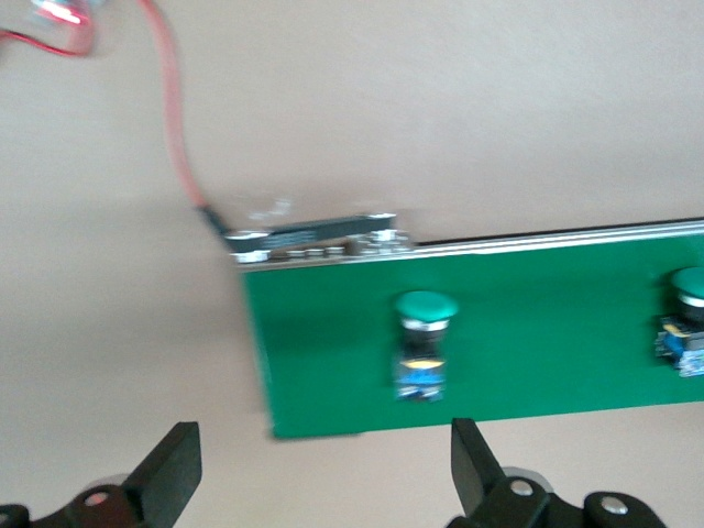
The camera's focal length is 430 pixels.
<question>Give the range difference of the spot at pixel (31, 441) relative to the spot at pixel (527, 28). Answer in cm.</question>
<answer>~10.8 centimeters</answer>
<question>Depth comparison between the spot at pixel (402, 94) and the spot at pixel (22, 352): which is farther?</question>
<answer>the spot at pixel (22, 352)</answer>
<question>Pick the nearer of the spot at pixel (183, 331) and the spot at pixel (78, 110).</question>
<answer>the spot at pixel (78, 110)</answer>
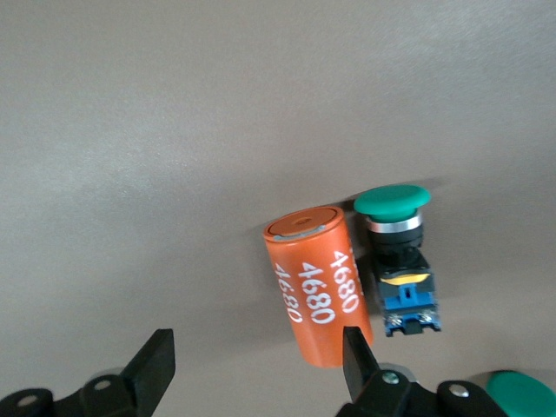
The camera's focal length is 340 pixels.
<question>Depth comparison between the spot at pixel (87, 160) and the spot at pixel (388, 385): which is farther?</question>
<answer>the spot at pixel (87, 160)</answer>
